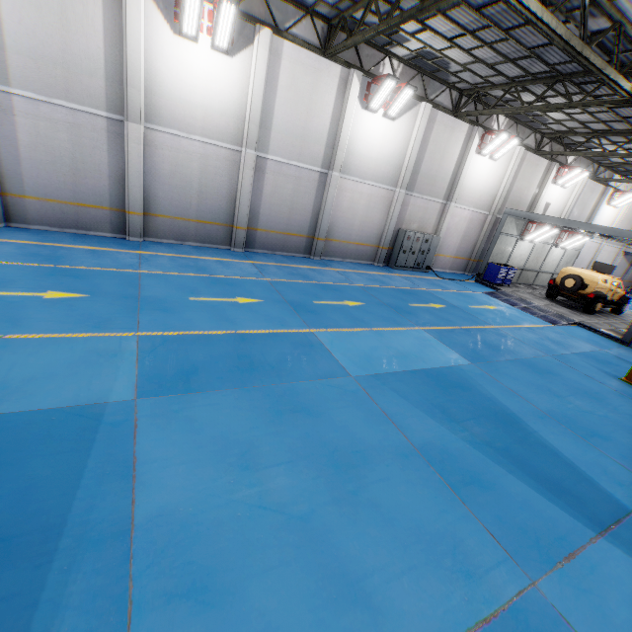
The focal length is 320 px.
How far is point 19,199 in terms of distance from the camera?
1045 centimetres

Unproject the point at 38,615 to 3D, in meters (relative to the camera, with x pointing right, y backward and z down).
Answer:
(-2.21, -2.52, 2.39)

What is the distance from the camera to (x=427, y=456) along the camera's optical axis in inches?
199

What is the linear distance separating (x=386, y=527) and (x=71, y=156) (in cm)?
1371

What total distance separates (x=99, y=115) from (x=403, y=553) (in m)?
14.1

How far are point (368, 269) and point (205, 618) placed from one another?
15280 mm

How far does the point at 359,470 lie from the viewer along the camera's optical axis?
178 inches

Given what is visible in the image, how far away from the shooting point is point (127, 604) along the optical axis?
269 centimetres

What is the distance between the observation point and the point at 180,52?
10.6 m

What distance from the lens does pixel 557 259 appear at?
2255 centimetres

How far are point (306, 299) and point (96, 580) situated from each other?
830cm

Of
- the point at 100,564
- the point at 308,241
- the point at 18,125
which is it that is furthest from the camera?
the point at 308,241

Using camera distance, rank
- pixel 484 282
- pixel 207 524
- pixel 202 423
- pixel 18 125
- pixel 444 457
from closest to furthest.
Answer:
pixel 207 524, pixel 202 423, pixel 444 457, pixel 18 125, pixel 484 282

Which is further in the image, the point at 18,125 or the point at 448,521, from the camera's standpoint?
the point at 18,125

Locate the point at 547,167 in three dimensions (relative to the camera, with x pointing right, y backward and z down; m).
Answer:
(15.19, -20.73, -9.75)

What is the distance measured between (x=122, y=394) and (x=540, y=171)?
85.1 feet

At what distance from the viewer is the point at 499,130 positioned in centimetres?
1666

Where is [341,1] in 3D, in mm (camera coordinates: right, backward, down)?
(840, -10539, -10490)

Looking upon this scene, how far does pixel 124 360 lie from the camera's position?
5.59m

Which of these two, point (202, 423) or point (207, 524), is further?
point (202, 423)

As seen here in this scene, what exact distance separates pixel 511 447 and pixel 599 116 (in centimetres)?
1789

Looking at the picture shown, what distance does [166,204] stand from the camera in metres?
12.3
